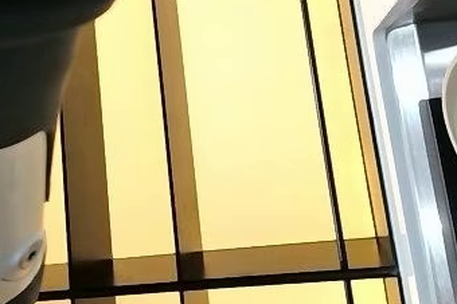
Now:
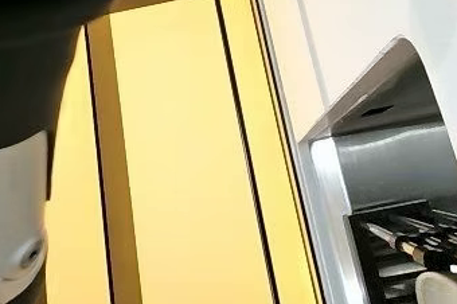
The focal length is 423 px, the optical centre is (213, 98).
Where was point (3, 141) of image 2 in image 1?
on the gripper
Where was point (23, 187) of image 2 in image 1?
on the gripper
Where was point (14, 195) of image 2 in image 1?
on the gripper
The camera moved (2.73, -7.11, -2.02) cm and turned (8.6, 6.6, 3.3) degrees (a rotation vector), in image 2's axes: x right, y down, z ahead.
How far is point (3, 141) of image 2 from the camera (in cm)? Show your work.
Match in image 1: it moves with the camera, so can't triangulate
Depth ≈ 6.2 cm
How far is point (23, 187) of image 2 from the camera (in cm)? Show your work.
Match in image 1: it moves with the camera, so can't triangulate
Depth ≈ 7.2 cm
